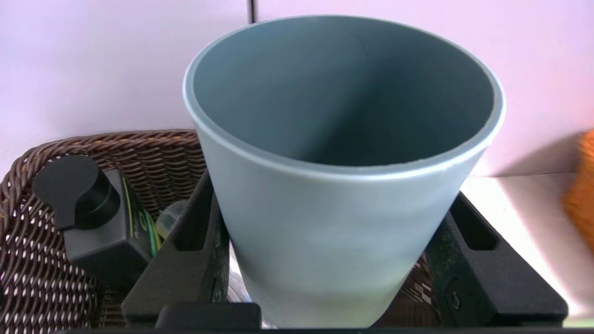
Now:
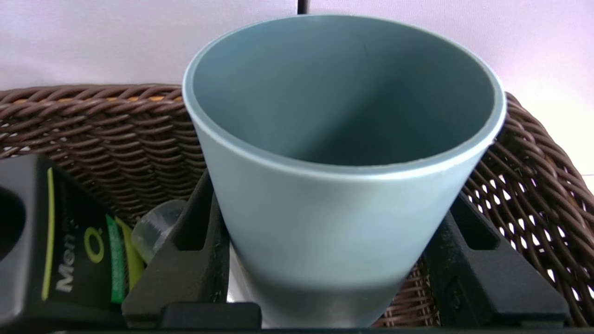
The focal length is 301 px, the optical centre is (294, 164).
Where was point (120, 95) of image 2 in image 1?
[155, 136]
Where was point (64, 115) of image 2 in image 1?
[121, 148]
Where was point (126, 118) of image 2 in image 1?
[158, 149]
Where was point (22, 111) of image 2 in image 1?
[98, 147]
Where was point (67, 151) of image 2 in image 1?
[119, 170]
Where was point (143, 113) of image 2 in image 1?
[169, 146]
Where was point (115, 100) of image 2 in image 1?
[152, 139]
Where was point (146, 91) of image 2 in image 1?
[171, 133]
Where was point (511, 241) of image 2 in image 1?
hidden
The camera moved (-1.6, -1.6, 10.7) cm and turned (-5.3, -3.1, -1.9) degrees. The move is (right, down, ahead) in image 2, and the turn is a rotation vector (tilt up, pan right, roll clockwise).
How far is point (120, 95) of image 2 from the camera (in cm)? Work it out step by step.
Same point in image 1: (155, 136)
Lens distortion: small
Corrected for the turn = (155, 136) rotated by (5.3, 3.1, 1.9) degrees = (174, 104)
Shift in x = 174 - 120 = 54 px
Pixels from centre = 174 - 294 = -120 px
Depth = (focal length * move right - pixels from centre * move ahead) / shift = (301 * (-1.6) - (-120) * 10.7) / 54 = (-481.6 - (-1284)) / 54 = 802.4 / 54 = 14.9 cm
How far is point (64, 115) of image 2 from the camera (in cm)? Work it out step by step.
Same point in image 1: (121, 148)
Lens distortion: small
Corrected for the turn = (121, 148) rotated by (5.3, 3.1, 1.9) degrees = (142, 115)
Shift in x = 142 - 64 = 78 px
Pixels from centre = 142 - 294 = -152 px
Depth = (focal length * move right - pixels from centre * move ahead) / shift = (301 * (-1.6) - (-152) * 10.7) / 78 = (-481.6 - (-1626.4)) / 78 = 1144.8 / 78 = 14.7 cm
